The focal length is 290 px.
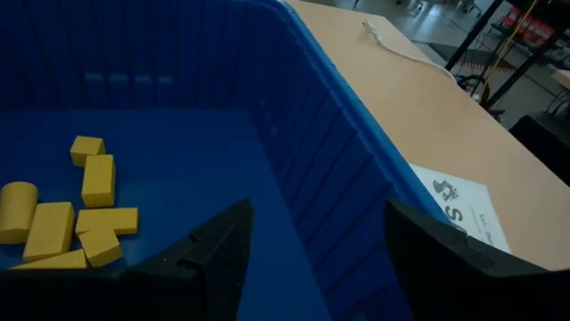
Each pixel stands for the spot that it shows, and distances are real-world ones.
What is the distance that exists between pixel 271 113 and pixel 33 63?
1.044ft

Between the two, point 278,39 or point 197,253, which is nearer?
point 197,253

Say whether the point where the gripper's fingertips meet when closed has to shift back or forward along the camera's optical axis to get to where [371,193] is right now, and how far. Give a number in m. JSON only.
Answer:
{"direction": "forward", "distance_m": 0.157}

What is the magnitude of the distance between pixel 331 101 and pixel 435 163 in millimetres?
397

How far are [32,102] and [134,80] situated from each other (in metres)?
0.141

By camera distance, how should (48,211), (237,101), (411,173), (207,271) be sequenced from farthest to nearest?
(237,101) → (48,211) → (411,173) → (207,271)

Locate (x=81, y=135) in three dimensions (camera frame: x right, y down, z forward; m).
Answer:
(-0.297, -0.036, 0.411)

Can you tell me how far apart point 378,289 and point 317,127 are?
0.181 metres

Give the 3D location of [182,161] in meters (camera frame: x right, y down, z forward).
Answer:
(-0.159, 0.001, 0.433)

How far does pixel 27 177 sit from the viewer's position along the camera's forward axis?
1.155 feet

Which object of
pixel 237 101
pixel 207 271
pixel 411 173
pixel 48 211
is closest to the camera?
pixel 207 271

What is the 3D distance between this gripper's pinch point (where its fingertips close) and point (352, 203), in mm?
193

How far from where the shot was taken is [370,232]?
272 mm

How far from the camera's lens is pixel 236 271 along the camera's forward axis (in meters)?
0.084

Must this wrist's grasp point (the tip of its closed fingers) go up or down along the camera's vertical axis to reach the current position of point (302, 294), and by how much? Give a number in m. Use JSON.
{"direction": "down", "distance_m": 0.145}

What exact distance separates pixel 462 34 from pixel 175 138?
15.709ft

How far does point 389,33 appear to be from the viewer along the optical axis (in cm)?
114.3

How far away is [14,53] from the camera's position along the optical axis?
1.159 feet

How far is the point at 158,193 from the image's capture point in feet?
1.275

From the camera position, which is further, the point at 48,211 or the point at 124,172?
the point at 124,172

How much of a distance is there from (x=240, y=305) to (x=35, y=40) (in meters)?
0.402

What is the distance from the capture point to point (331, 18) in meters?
1.065

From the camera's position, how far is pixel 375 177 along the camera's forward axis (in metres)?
0.260

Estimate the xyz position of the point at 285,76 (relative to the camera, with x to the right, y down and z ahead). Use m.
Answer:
(-0.004, -0.119, 0.406)

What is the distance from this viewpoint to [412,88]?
0.843 m

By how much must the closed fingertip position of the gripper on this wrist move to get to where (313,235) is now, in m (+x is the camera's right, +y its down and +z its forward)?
(0.022, 0.076, 0.259)

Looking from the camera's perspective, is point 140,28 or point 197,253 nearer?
point 197,253
